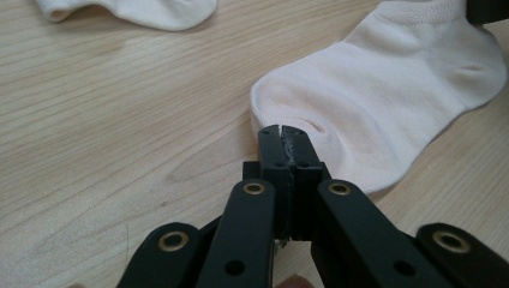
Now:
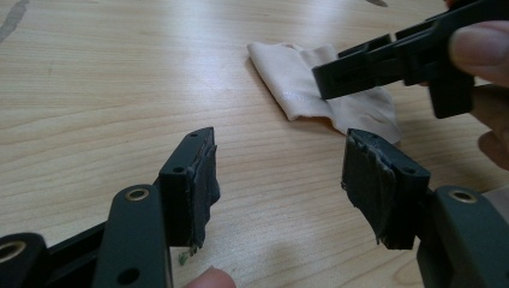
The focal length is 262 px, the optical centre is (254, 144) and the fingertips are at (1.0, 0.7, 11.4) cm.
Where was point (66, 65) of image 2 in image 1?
out of view
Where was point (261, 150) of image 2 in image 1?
[6, 70]
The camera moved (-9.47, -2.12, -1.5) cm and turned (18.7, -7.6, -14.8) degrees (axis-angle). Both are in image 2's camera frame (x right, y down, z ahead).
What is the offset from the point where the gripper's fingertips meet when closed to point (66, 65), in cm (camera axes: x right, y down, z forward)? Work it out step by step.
In image 1: out of view, so can't triangulate
Depth by eye ~ 17.1 cm
Right of the camera = (x - centre x) * depth / focal length = (66 - 254) * 17.1 / 262 = -12.3 cm
Down from the camera = (y - centre y) * depth / focal length = (65 - 144) * 17.1 / 262 = -5.2 cm
Offset = (right, down, depth) - fingertips = (-12.3, -5.2, 17.1) - (1.0, 0.7, 11.4) = (-13.3, -5.9, 5.7) cm
Between the fingers? no
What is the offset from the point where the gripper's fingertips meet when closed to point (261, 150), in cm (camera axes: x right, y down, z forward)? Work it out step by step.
In image 1: (6, 70)
Lens distortion: small
Without the rotation = (6, 70) rotated by (-18.7, 7.6, 14.8) degrees = (89, 113)
Parallax in x = 89 - 261 = -172 px
Pixels from centre = 89 - 254 = -165 px
Depth = (focal length * move right - pixels from centre * move ahead) / parallax = (262 * (-9.47) - (-165) * (-1.5)) / (-172) = (-2481.14 - 247.5) / (-172) = -2728.64 / (-172) = 15.9 cm
Right of the camera = (x - centre x) * depth / focal length = (261 - 254) * 15.9 / 262 = 0.4 cm
Down from the camera = (y - centre y) * depth / focal length = (150 - 144) * 15.9 / 262 = 0.4 cm
Offset = (right, down, depth) - fingertips = (0.4, 0.4, 15.9) - (1.0, 0.7, 11.4) = (-0.6, -0.3, 4.5) cm
Between the fingers? no
